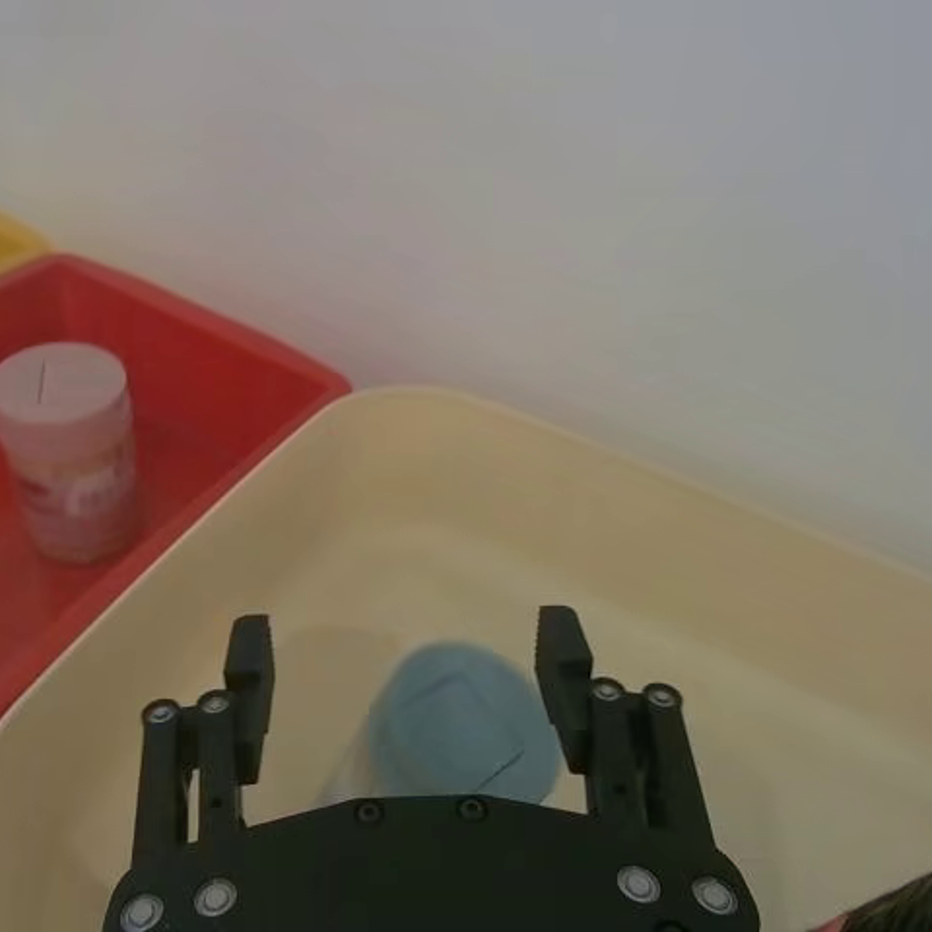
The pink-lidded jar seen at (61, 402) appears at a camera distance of 11.0 in.
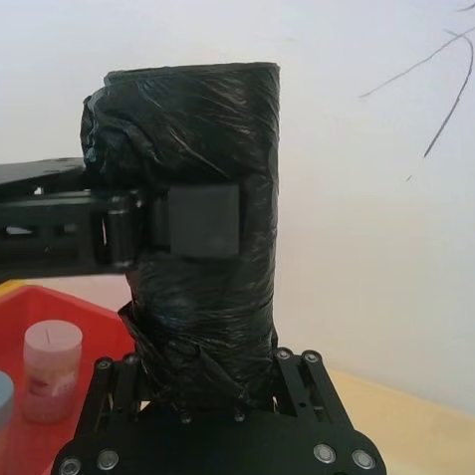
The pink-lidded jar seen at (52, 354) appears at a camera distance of 13.2 in.
